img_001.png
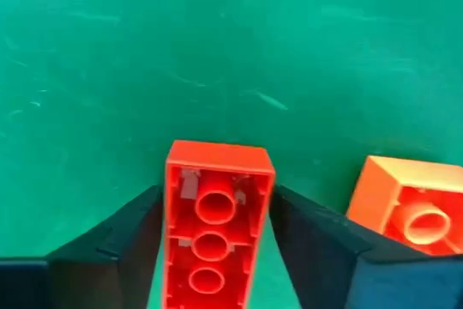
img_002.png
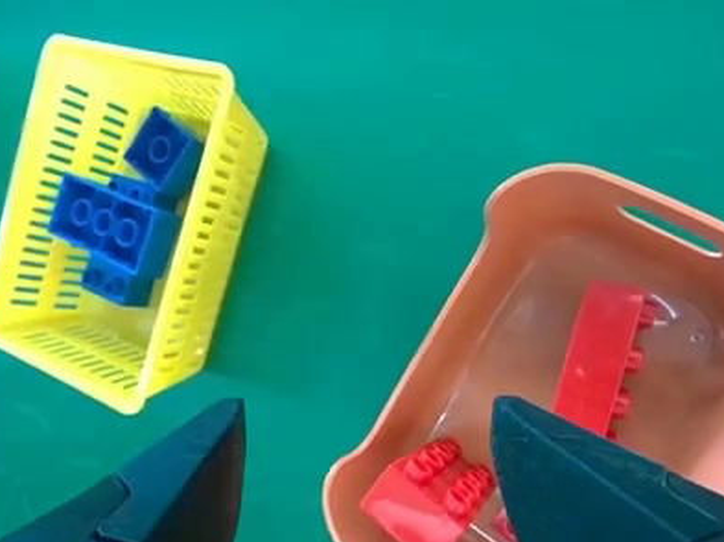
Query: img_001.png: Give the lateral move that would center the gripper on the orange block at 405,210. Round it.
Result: Right by 0.06 m
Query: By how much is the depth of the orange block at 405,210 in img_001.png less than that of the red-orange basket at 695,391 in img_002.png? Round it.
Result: 0.13 m
